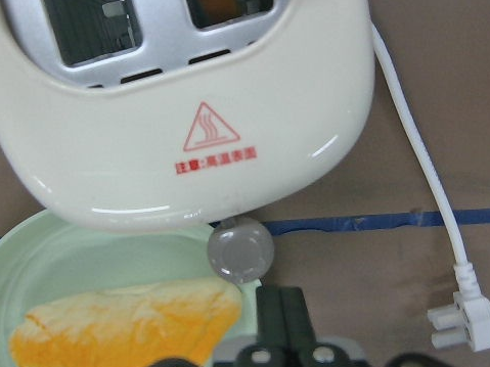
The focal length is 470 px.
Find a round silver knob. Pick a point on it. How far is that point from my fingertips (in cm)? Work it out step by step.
Where the fingertips would meet: at (279, 319), depth ≈ 16.0 cm
Round silver knob: at (238, 254), depth ≈ 17.0 cm
Ahead = object depth - fingertip depth = 17.0 - 16.0 = 1.0 cm
Right of the fingertips ≈ -1.4 cm
Down from the fingertips ≈ -2.0 cm
Straight-line distance = √(ahead² + right² + down²) = √(1.0² + (-1.4)² + (-2.0)²) = 2.6 cm
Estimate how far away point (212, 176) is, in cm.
14.6
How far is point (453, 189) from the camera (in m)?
0.31
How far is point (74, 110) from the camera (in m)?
0.14
